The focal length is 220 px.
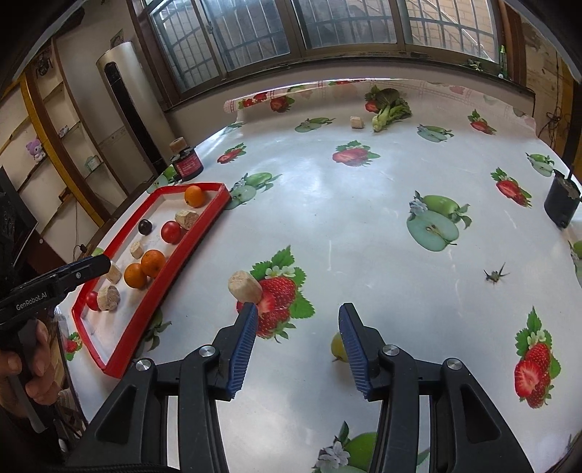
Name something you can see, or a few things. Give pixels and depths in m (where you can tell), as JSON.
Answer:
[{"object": "small green fruit", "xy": [337, 346]}, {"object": "beige chunk", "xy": [244, 286], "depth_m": 0.183}, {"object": "fruit-print cloth", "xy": [364, 218], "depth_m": 0.234}, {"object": "small black pot", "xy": [562, 203]}]

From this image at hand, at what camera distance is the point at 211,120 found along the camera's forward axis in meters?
1.521

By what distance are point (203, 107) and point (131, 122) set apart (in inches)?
25.10

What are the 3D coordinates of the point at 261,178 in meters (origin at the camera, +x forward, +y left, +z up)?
(0.338, 0.055, 0.114)

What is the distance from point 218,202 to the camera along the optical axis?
287 millimetres

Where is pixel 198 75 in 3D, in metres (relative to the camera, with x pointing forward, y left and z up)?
(1.400, 0.886, 1.576)

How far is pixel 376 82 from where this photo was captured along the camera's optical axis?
1.300 feet

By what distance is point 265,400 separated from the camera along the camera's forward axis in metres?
0.142

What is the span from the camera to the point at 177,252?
0.768ft

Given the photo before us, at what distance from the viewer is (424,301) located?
16.2 centimetres

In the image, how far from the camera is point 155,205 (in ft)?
1.240

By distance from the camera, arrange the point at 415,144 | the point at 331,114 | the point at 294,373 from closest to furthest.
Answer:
the point at 294,373, the point at 415,144, the point at 331,114

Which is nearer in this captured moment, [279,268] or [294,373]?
[294,373]

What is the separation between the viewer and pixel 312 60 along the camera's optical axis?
0.928 m

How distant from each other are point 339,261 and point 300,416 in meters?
0.139

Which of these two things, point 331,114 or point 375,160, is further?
point 331,114

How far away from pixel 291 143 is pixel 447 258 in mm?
346

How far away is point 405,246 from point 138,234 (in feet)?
1.396
